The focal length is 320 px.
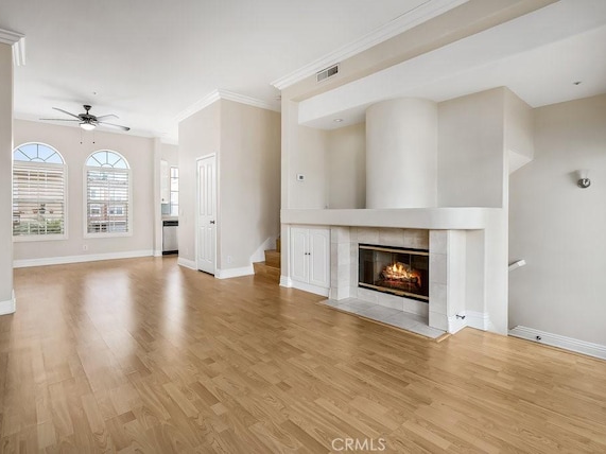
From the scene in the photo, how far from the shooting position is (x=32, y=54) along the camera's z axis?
13.7 ft

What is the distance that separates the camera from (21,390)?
2067 millimetres

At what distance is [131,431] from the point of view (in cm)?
169

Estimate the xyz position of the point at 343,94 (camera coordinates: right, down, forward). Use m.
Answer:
(0.55, -1.80, 4.32)

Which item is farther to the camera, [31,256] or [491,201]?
[31,256]

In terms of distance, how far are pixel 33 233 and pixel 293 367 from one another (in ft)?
24.6

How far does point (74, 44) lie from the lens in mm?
3921

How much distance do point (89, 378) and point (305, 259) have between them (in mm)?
3025

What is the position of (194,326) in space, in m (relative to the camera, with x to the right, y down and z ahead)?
(-1.13, 1.03, 3.29)

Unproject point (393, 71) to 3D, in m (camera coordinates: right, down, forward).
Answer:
(1.04, -1.80, 3.69)

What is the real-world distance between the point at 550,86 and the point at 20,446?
205 inches

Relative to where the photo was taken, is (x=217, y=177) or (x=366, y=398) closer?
(x=366, y=398)

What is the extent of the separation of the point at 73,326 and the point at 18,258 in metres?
5.14

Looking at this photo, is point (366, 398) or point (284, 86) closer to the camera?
point (366, 398)

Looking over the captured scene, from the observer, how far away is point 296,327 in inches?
129

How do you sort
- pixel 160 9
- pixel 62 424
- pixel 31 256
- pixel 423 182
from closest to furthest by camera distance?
pixel 62 424 → pixel 160 9 → pixel 423 182 → pixel 31 256

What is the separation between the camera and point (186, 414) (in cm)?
184

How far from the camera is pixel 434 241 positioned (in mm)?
3252

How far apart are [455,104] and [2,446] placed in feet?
15.8

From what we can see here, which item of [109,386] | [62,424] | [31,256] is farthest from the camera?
[31,256]

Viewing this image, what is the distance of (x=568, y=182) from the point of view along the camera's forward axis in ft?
12.9

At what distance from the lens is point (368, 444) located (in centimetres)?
161

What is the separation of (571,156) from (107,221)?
9.17 meters
